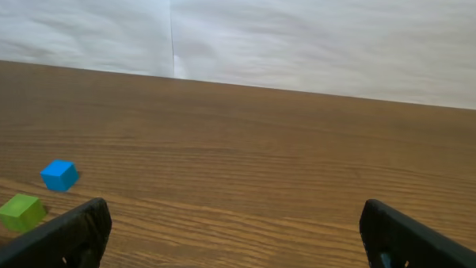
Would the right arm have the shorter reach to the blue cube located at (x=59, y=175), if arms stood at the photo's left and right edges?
No.

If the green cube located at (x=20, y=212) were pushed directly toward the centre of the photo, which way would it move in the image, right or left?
Right.

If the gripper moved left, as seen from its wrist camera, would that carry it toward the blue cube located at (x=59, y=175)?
Yes.

